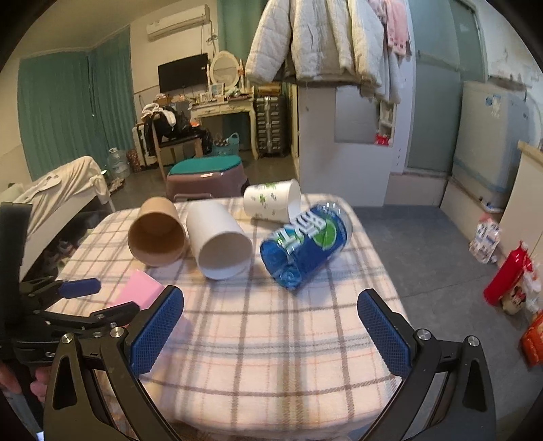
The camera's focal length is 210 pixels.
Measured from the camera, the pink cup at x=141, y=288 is 170 mm away.
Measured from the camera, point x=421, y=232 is 1096 mm away.
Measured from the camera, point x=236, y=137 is 1991 mm away.
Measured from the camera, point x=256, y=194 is 329 mm away.
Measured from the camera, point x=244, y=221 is 361 mm away.
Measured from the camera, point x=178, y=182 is 737 mm away.
